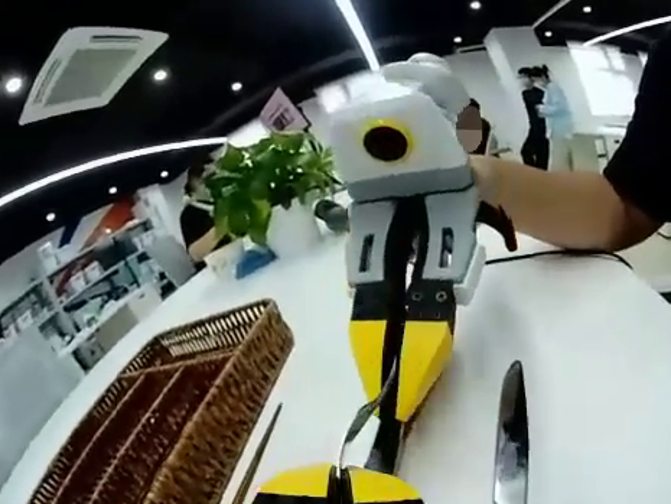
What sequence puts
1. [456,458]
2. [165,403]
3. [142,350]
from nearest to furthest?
[456,458]
[165,403]
[142,350]

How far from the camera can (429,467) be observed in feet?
0.420

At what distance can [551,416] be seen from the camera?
0.121 m

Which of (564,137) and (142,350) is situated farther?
(564,137)

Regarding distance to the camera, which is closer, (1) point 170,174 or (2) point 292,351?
(2) point 292,351

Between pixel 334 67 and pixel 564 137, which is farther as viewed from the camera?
pixel 334 67

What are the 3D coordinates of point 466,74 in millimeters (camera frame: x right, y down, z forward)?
(1935, -2867, 3822)

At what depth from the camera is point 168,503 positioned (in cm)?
11.3

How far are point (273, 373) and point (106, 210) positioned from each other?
5.509 m

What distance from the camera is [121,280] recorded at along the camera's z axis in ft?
10.497

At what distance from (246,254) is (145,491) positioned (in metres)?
0.663

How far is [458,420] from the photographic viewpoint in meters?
0.151

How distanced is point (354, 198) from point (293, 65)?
450.8 centimetres

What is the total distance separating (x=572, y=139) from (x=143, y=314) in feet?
14.473

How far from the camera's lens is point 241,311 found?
0.344 m

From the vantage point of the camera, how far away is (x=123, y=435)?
0.740 feet

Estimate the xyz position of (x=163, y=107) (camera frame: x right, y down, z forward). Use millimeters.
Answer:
(-2098, -1935, 3081)

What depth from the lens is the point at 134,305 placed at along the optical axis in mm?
2353

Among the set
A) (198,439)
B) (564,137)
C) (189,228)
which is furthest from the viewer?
(564,137)

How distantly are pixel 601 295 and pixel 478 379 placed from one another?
0.148m

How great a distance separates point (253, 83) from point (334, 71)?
1324 millimetres

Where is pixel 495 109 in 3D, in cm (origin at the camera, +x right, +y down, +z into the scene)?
(231.6, -228.1, 376.8)

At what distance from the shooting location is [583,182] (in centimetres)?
23.7
